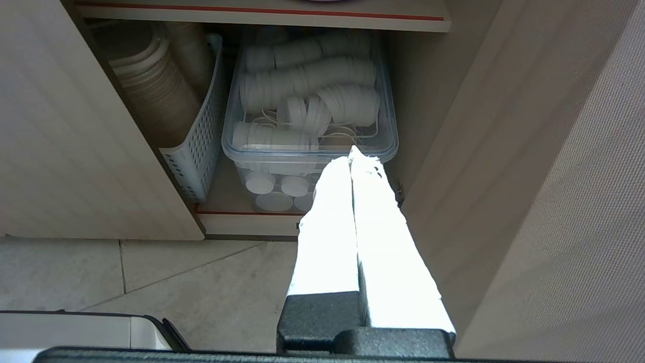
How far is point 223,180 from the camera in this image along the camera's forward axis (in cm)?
76.7

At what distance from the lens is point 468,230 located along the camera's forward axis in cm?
38.9

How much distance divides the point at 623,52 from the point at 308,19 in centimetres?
33.3

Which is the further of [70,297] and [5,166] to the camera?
[70,297]

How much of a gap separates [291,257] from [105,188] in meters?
0.41

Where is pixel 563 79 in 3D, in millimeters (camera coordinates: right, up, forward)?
(178, 77, 239)

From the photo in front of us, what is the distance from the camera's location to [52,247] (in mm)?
750

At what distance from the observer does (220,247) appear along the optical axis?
2.535ft

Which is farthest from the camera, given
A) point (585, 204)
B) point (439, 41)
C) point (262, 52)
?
point (262, 52)

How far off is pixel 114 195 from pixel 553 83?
0.63 meters

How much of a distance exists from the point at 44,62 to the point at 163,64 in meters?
0.21

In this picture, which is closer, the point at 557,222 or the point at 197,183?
the point at 557,222

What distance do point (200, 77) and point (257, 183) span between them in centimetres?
25.9

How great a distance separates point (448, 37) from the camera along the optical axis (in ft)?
1.38

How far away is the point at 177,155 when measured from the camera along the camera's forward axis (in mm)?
579

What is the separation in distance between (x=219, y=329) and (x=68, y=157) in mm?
426

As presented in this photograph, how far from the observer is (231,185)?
75.8cm

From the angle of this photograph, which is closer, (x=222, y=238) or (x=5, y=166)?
(x=5, y=166)

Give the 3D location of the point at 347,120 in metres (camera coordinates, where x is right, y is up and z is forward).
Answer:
(0.048, 0.127, 0.658)

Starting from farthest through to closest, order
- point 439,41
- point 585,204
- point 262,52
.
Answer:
point 262,52 > point 439,41 > point 585,204

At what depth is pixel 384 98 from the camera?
0.64 metres

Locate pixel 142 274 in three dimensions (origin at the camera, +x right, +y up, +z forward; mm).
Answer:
(-411, -207, 728)

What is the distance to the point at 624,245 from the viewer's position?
205 millimetres
